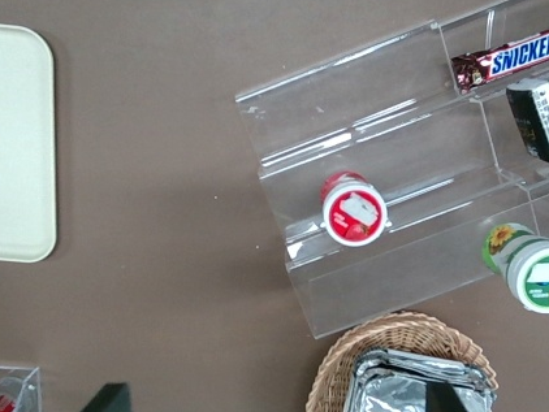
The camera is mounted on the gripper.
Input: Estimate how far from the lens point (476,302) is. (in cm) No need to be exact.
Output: Estimated at 60 centimetres.
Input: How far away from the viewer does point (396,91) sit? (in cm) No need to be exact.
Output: About 54 centimetres.
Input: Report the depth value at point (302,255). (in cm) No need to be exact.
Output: Roughly 55 centimetres from the viewpoint.
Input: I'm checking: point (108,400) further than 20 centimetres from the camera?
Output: No.
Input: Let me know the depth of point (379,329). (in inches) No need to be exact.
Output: It's about 23 inches away.
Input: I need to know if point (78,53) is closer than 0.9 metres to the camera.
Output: Yes.
